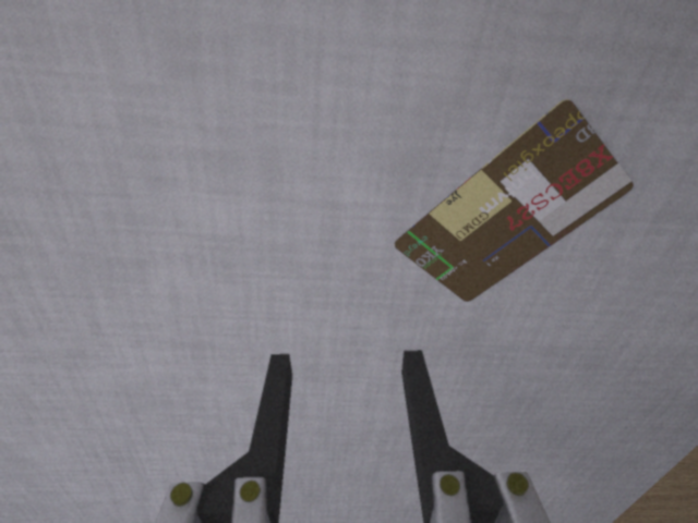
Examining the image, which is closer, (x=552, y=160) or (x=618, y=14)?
(x=618, y=14)

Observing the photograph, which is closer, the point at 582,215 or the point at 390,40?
the point at 390,40

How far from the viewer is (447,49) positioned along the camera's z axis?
0.143 m

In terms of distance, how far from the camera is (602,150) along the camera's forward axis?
166 millimetres

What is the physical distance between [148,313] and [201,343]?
31 millimetres

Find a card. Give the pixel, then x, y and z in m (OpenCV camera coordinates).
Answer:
(517,204), at (0.069, -0.024, 0.179)

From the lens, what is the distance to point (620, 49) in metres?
0.145

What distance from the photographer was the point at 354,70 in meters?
0.145

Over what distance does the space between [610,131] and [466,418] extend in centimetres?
19.1

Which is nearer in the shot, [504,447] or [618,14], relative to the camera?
[618,14]

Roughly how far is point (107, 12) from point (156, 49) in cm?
1.6

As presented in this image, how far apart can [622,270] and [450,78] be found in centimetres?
12.9

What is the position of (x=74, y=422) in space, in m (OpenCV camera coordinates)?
(-0.167, 0.098, 0.264)

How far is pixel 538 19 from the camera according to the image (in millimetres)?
138

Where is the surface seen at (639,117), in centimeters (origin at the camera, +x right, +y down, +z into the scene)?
(10.6, -5.3, 15.9)

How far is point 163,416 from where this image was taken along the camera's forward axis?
264 mm

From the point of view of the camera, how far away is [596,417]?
0.932 ft

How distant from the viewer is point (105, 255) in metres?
0.188
